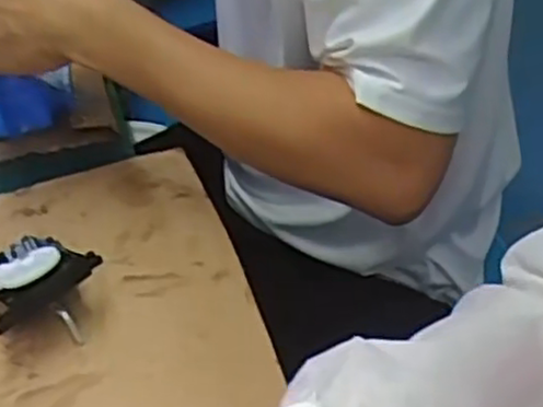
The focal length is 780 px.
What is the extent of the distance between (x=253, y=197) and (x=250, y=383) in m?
0.314

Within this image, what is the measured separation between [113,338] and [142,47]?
0.673ft

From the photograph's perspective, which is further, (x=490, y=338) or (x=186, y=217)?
(x=186, y=217)

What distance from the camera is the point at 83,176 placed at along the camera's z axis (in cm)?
69.6

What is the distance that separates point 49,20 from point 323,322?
0.442m

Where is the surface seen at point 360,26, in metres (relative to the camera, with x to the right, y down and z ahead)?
(0.058, -0.115, 0.504)

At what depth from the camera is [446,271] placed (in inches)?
30.01

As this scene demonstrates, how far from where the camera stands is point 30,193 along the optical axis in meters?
0.694

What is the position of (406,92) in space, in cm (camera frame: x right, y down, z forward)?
(8.7, -7.1, 49.5)

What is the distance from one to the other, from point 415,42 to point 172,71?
0.172 metres

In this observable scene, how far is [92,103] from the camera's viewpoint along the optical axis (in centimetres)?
78.9

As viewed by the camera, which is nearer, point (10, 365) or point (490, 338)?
point (490, 338)

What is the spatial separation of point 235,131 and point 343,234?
232 mm

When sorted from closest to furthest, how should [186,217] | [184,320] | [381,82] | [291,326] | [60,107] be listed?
[381,82], [184,320], [186,217], [60,107], [291,326]

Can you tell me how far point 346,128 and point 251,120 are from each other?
68mm

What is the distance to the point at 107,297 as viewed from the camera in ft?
1.904

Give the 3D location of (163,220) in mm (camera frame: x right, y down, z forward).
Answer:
(-88, 14, 642)

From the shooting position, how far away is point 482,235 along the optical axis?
76.7 centimetres

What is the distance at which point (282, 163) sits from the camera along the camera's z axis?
543mm

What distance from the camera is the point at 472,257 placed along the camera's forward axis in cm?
77.6

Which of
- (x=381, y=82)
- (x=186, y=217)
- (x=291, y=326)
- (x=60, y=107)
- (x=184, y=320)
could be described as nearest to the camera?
(x=381, y=82)

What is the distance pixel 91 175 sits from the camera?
0.697 metres

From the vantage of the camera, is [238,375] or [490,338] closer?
[490,338]
